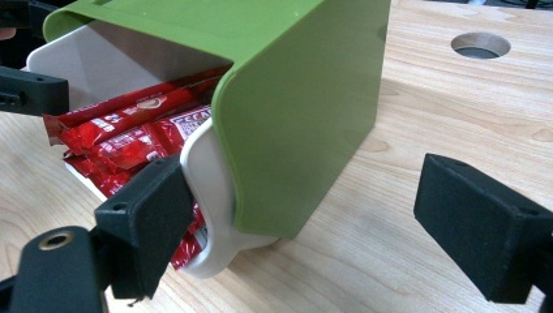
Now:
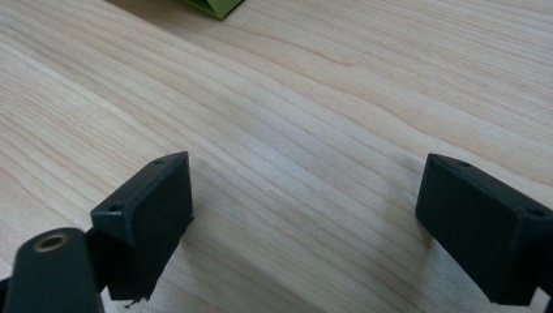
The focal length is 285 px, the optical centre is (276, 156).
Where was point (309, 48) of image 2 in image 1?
[369, 272]
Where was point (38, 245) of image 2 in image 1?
on the gripper
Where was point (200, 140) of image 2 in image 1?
out of view
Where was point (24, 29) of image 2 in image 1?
hidden
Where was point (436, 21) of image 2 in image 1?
hidden
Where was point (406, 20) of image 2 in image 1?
hidden
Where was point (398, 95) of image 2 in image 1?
out of view
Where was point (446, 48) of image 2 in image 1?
hidden
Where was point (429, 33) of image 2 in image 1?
hidden
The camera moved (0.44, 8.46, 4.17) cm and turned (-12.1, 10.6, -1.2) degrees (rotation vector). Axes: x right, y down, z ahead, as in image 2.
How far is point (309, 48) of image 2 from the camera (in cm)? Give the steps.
Same point in image 1: (369, 272)
Lens distortion: small
Corrected for the turn = (369, 272) rotated by (12.1, -10.6, 1.2) degrees = (308, 204)
Parallax in y = 204 - 48 = 156 px
Pixels from centre = 204 - 156 = 48 px
Depth = (focal length * move down - pixels from centre * move ahead) / parallax = (285 * 8.46 - 48 * 4.17) / 156 = (2411.1 - 200.16) / 156 = 2210.94 / 156 = 14.2 cm
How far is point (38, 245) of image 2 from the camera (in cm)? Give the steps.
Same point in image 1: it moves with the camera, so can't triangulate
Depth: about 5.7 cm
